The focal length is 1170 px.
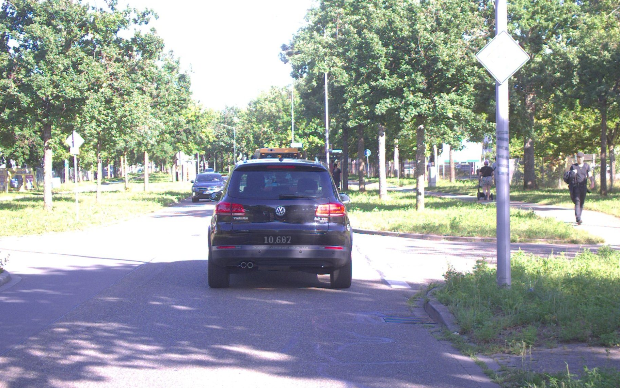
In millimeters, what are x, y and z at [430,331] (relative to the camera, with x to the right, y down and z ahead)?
(1167, 1318, 11291)

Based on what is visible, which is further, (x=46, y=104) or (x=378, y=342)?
(x=46, y=104)

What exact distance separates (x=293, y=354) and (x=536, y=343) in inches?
80.5

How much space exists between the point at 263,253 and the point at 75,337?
3.70m

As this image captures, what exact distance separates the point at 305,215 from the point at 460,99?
792 inches

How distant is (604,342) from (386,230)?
1860cm

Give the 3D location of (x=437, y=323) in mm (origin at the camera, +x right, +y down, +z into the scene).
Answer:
(1311, 1318, 12002)

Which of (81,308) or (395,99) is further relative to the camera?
(395,99)

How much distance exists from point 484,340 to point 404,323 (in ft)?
5.93

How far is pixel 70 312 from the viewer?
12609mm

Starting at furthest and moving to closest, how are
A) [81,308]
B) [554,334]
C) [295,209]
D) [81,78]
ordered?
1. [81,78]
2. [295,209]
3. [81,308]
4. [554,334]

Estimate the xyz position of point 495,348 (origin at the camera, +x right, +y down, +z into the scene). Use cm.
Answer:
(157, 130, 991)

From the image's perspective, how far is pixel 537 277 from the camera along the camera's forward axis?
47.0 ft

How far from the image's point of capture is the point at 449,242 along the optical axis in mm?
25206

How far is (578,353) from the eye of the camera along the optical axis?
967 centimetres

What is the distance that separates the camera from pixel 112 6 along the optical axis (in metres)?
42.3

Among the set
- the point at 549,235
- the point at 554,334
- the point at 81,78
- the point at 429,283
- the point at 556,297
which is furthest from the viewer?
the point at 81,78

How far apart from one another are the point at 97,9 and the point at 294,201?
1125 inches

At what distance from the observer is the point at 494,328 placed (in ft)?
34.0

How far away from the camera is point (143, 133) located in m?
65.6

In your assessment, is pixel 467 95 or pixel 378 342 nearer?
pixel 378 342

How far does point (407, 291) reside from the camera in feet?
49.0

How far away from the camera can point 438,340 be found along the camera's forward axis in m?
10.8
